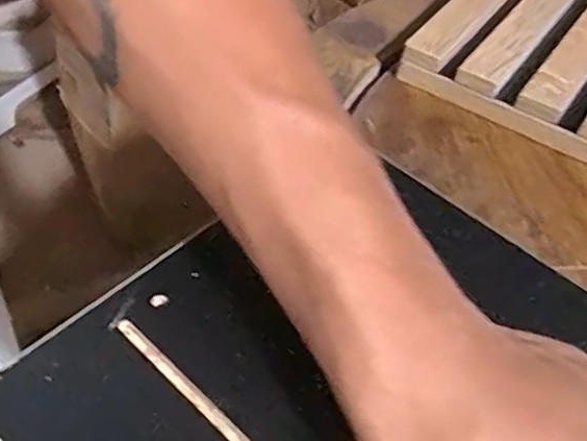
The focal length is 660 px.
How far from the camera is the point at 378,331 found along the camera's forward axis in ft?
0.54

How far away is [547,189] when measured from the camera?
0.30m

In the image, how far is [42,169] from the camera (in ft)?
4.01

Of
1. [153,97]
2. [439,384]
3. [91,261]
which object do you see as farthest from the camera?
[91,261]

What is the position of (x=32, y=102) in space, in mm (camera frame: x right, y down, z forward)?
(-517, -233, 1275)

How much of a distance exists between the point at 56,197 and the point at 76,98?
29.0cm

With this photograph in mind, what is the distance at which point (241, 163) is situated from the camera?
17.5 cm

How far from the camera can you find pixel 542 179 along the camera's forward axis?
0.31 metres

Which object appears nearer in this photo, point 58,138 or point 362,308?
point 362,308

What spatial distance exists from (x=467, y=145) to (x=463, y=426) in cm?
18.7

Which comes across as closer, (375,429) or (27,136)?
(375,429)

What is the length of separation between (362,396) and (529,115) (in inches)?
7.94

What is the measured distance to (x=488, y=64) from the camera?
1.091ft

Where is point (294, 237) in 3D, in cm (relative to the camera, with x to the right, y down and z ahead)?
(0.0, 0.4, 17.2)

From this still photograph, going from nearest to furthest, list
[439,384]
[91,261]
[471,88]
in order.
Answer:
[439,384], [471,88], [91,261]

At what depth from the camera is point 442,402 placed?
16.1 centimetres

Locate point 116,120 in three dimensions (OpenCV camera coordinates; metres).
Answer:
(-0.247, -0.139, 0.902)

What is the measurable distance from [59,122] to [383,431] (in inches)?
47.47

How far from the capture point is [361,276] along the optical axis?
6.58 inches

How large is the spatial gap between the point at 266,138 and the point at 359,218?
3.2 centimetres

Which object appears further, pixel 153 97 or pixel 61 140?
pixel 61 140

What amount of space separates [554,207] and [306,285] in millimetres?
170

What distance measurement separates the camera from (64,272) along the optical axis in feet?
3.78
